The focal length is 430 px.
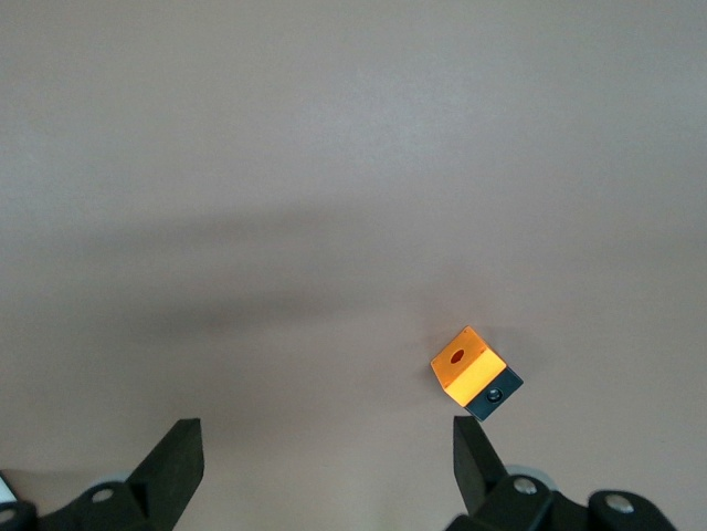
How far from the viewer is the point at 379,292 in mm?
536

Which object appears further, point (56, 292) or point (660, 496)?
point (660, 496)

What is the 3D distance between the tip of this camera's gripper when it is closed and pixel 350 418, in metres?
0.436

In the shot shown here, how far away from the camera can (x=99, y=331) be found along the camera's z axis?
528mm

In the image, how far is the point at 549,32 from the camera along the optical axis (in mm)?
476

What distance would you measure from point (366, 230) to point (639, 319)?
1.263 ft

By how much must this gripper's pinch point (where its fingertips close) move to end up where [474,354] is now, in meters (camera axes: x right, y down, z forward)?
(0.148, 0.041, 0.330)

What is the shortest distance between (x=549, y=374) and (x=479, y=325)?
0.410ft

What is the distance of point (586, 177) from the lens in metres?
0.517

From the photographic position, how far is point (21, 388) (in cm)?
53.9

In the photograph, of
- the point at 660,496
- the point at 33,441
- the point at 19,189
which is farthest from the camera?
the point at 660,496

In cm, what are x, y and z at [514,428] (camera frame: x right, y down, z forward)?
(22.1, 22.5, 59.3)

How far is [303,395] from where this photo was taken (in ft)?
1.847

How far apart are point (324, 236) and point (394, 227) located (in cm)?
8.6

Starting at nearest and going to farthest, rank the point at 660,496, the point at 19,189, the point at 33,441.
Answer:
the point at 19,189 < the point at 33,441 < the point at 660,496

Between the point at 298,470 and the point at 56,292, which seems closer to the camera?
the point at 56,292

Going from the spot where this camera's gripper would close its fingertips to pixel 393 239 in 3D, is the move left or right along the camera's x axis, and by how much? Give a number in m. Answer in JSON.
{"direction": "right", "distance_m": 0.057}

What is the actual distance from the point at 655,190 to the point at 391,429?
1.496ft

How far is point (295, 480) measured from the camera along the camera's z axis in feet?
1.948

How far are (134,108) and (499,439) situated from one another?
625mm

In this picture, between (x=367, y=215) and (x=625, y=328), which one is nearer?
(x=367, y=215)

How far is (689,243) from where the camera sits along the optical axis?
21.41 inches

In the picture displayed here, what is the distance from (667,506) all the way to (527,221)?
1.652 feet

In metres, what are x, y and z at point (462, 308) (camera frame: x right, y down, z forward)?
(0.136, 0.052, 0.547)

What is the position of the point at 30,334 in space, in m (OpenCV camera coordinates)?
(-0.403, 0.083, 0.524)

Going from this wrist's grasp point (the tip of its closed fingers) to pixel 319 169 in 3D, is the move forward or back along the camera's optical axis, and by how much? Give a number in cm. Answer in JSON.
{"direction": "forward", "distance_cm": 33.4}

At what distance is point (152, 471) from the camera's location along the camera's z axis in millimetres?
118
